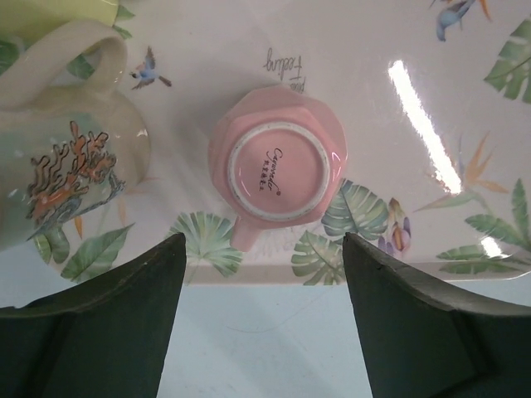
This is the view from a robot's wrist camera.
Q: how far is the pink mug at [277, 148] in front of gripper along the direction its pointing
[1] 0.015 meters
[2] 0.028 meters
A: 2
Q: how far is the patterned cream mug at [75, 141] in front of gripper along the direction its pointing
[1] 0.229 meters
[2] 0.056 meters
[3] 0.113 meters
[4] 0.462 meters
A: 2
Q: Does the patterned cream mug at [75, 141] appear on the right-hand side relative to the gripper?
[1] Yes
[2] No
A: 2
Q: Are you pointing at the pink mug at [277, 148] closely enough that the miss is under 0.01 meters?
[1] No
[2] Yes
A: 1
